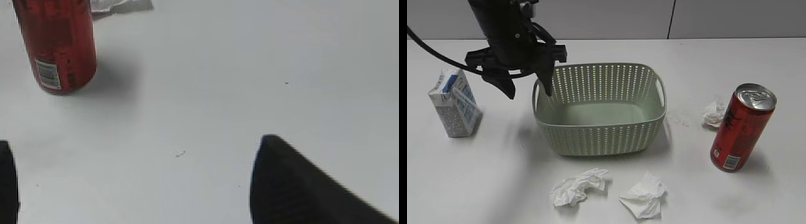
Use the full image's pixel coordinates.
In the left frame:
How far away along the pointing direction is the cola at x=50, y=0 from the gripper fingertips? (in inches)
8.2
does the gripper's pointing line pass within 0.9 inches of the cola at x=50, y=0
Return a boolean.
False
